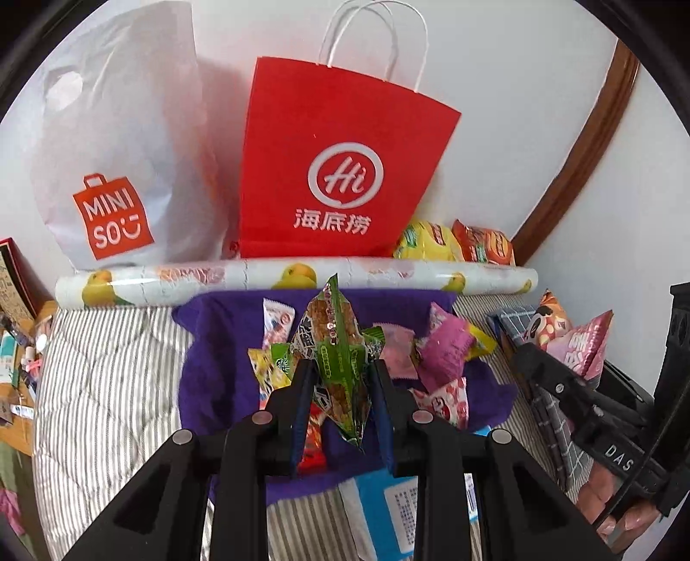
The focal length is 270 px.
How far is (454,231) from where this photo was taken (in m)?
0.525

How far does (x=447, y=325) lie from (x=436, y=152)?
0.681 feet

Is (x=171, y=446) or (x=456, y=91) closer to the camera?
(x=171, y=446)

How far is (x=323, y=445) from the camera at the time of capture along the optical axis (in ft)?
0.742

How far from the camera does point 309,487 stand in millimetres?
177

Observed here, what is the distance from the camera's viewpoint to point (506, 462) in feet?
0.173

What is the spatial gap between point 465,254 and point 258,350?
44.2 cm

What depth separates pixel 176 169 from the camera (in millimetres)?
191

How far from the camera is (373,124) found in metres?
0.225

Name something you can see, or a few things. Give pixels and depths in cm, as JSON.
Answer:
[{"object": "green packet", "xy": [340, 357], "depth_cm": 11.6}]

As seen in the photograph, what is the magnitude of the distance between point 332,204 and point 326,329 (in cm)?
21.4

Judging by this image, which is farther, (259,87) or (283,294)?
(283,294)

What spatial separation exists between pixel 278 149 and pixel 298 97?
5.8 cm

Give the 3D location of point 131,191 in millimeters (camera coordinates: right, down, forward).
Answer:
(-200, -104, 180)

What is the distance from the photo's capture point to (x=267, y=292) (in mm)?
293

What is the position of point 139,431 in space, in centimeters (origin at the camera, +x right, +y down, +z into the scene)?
(-20.0, 13.1, 18.2)

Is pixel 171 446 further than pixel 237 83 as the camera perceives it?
No

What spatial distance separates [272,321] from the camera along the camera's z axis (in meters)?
0.285
